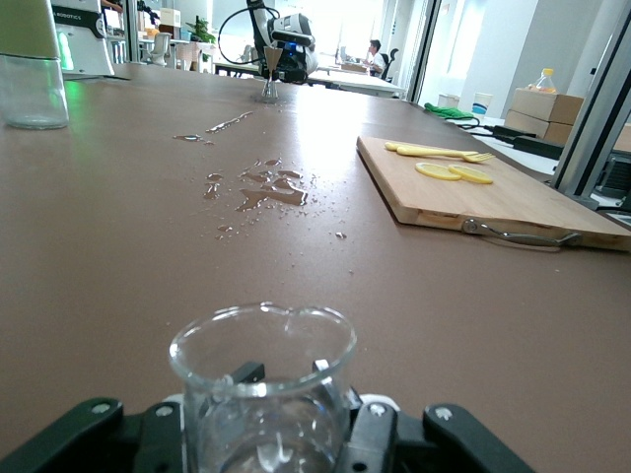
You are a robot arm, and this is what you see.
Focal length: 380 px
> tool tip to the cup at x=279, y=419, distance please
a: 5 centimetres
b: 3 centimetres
a
